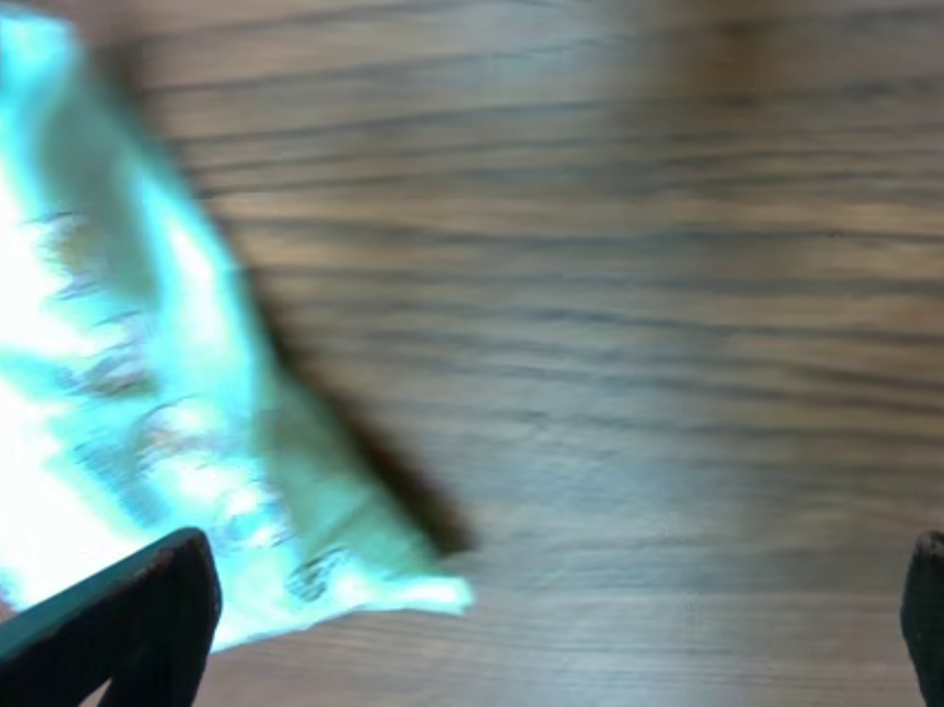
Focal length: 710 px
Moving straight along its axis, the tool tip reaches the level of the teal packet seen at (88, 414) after 0.028 meters.
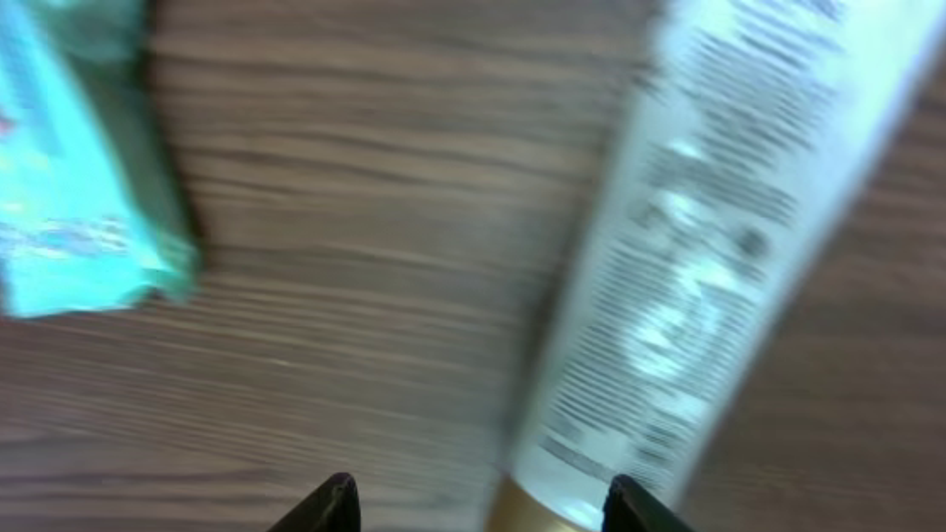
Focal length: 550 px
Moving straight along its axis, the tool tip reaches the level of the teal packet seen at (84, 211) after 0.105 meters.
